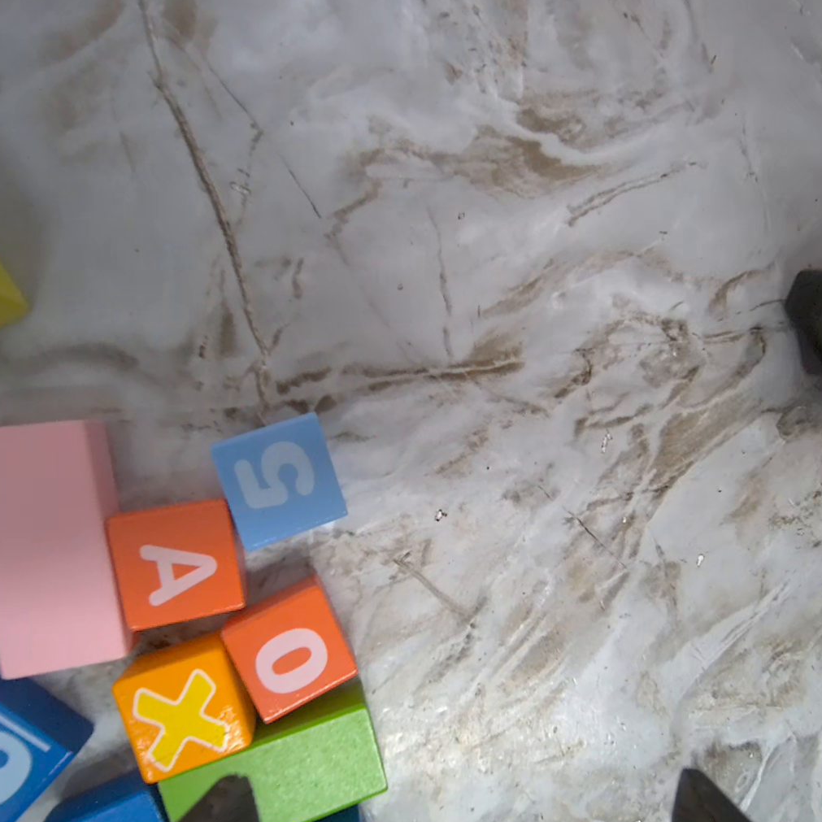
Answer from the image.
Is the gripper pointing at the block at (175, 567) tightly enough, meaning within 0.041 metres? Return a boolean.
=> false
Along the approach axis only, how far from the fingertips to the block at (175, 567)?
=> 6.1 centimetres
